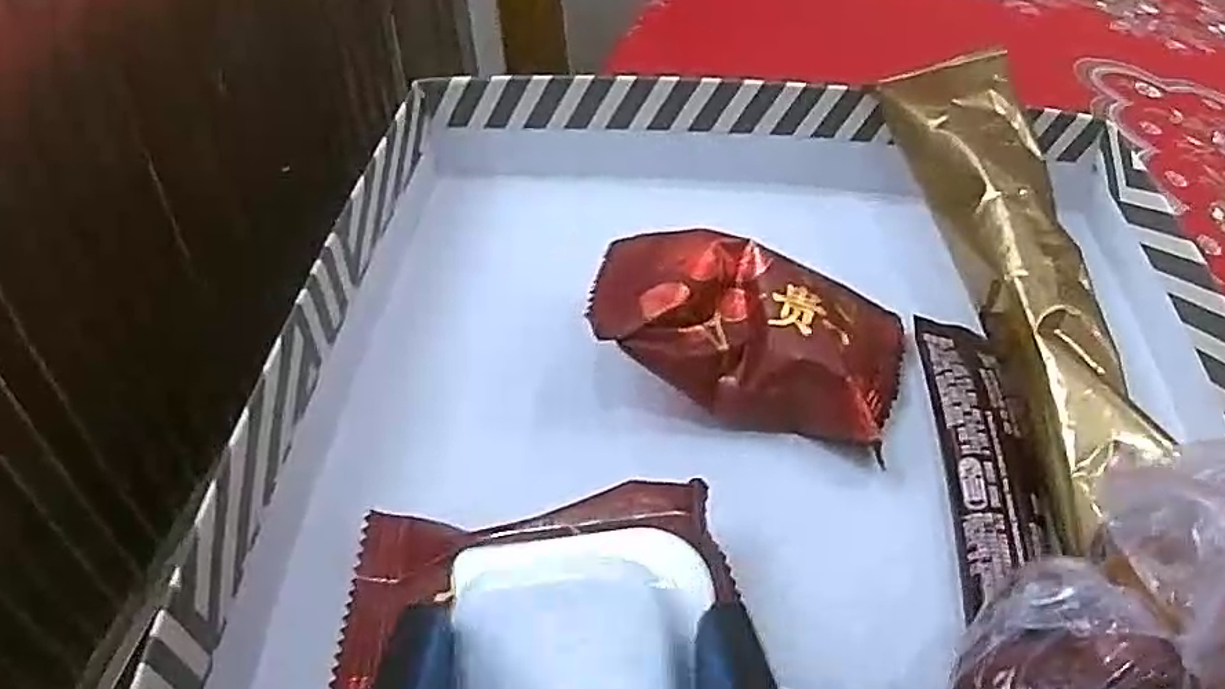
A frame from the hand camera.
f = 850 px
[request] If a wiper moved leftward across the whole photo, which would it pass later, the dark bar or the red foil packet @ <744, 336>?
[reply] the red foil packet
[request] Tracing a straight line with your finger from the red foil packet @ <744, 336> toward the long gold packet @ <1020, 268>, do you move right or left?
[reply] right
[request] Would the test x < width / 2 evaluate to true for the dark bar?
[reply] no
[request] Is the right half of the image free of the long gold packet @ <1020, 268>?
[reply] no
